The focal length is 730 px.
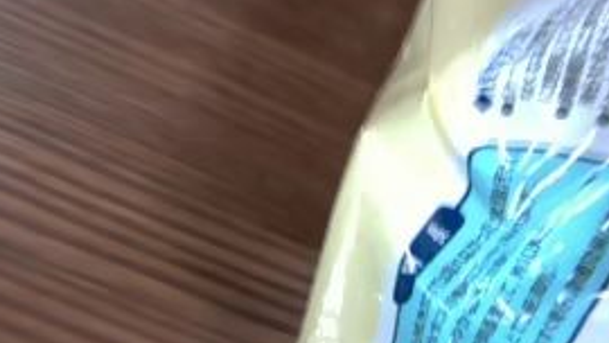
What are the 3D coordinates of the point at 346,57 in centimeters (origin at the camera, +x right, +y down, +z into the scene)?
(0.8, -2.4, 15.4)

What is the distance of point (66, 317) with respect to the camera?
18.3cm

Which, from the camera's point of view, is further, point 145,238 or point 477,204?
point 145,238

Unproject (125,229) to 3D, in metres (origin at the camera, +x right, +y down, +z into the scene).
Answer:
(-0.043, 0.014, 0.171)

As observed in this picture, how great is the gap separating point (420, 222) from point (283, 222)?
0.042 metres

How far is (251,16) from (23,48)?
49 millimetres

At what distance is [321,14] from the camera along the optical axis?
14.9 cm

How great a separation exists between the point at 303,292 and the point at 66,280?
58mm

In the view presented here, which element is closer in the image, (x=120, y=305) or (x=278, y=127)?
(x=278, y=127)

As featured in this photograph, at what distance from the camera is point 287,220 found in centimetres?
17.2

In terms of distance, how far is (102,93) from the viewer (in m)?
0.154

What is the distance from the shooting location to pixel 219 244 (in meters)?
0.174

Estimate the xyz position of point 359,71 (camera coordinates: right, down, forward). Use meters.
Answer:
(0.011, -0.021, 0.155)

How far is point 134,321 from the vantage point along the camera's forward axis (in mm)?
184

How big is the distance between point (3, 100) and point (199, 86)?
1.74 inches

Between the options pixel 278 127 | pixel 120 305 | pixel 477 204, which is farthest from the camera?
pixel 120 305

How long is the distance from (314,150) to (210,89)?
1.05 inches

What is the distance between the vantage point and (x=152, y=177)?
0.165 m

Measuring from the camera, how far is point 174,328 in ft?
0.608

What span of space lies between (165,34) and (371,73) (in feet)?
0.142

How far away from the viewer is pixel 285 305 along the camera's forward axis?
7.22 inches

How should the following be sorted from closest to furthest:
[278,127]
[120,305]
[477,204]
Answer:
1. [477,204]
2. [278,127]
3. [120,305]
